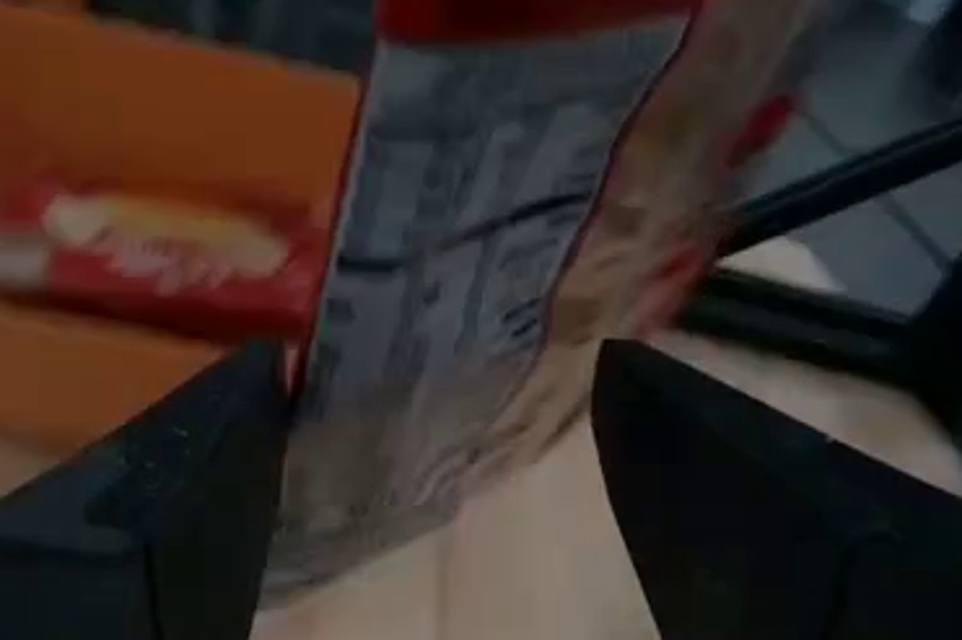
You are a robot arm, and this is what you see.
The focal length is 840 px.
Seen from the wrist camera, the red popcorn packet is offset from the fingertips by 3.8 inches to the left.
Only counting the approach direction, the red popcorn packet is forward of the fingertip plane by 9.8 inches.
